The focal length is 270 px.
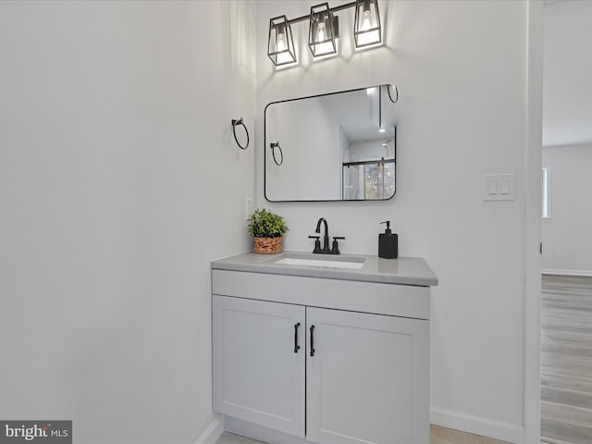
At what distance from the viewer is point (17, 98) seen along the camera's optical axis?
2.24 feet

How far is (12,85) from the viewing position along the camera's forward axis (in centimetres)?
67

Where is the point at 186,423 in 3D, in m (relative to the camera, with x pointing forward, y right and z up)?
(1.23, -0.49, -0.91)

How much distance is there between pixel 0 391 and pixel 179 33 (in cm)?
137

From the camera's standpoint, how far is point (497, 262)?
142cm

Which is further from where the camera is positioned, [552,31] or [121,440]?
[552,31]

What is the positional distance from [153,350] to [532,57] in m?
2.18

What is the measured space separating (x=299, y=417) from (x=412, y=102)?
1.74 meters

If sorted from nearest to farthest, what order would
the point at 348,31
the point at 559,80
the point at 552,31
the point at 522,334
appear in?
1. the point at 522,334
2. the point at 348,31
3. the point at 552,31
4. the point at 559,80

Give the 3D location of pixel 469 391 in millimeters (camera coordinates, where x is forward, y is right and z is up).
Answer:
(1460, 928, -908)

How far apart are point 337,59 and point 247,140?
76cm

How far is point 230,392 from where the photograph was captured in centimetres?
138

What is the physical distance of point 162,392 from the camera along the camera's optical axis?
111cm

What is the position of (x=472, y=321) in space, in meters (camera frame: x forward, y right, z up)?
(1.46, 0.94, -0.53)

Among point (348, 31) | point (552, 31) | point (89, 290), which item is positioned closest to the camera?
point (89, 290)

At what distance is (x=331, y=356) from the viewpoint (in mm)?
1213

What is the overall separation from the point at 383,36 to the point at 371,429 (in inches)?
80.0

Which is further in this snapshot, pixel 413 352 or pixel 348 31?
pixel 348 31

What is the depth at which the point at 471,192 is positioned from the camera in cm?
146

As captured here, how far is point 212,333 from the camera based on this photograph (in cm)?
142

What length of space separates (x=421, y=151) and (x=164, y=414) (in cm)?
178

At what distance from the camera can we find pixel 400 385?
3.63 feet

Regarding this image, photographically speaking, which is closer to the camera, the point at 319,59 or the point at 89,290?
the point at 89,290
